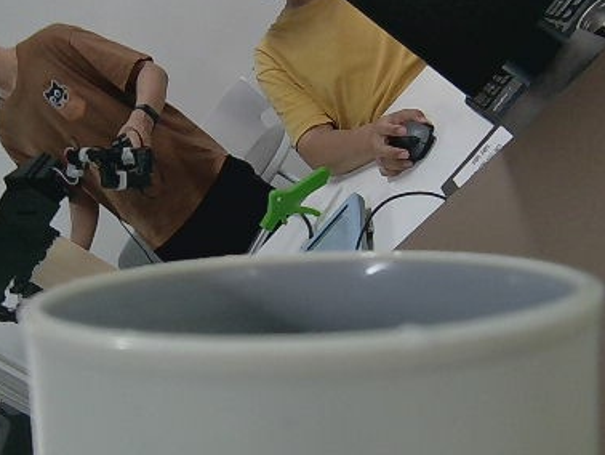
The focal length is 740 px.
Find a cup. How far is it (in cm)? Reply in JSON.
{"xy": [306, 436], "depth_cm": 9.6}
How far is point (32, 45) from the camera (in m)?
2.074
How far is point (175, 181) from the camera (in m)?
2.045
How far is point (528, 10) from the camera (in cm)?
73.3
